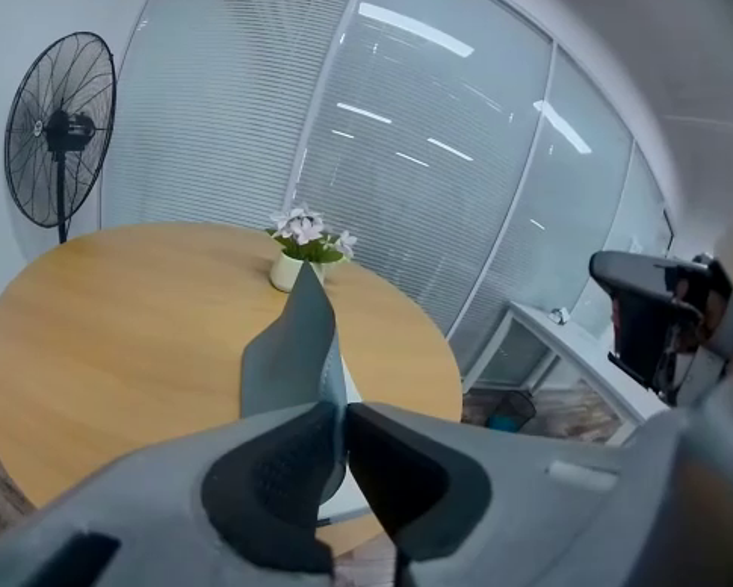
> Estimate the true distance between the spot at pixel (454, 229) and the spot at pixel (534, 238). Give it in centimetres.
about 57.4 cm
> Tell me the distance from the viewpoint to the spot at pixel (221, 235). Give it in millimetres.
about 664 mm
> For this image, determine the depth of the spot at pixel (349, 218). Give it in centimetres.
about 100.9 cm
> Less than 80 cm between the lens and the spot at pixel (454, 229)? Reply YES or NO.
NO
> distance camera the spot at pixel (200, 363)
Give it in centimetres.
about 22.9 cm
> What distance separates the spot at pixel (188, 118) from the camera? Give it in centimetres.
about 66.3 cm
